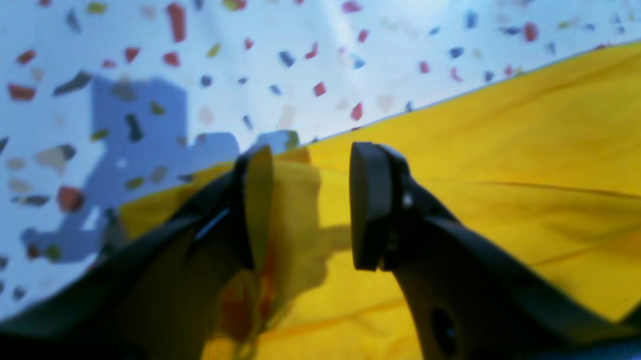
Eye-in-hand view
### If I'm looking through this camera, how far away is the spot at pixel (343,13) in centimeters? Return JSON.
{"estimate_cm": 18.2}

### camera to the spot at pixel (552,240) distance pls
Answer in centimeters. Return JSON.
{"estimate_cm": 21.2}

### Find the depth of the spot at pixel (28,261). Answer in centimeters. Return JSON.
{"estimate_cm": 14.8}

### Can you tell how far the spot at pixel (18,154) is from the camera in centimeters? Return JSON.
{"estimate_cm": 14.6}

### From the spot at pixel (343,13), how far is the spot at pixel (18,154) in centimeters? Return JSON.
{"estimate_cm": 19.1}

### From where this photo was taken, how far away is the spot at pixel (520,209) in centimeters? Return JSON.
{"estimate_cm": 20.4}

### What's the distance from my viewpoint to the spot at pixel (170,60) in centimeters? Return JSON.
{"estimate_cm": 16.1}

